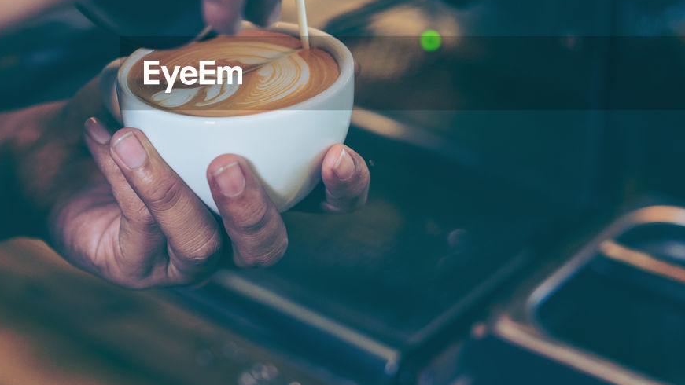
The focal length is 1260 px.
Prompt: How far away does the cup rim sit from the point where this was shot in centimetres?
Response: 58.6

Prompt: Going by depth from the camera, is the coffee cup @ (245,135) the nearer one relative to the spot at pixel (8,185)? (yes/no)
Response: Yes

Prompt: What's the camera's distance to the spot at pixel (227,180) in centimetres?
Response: 47.7

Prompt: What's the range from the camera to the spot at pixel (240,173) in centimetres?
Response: 47.7

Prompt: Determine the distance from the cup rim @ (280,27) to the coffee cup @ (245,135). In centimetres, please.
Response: 12.2

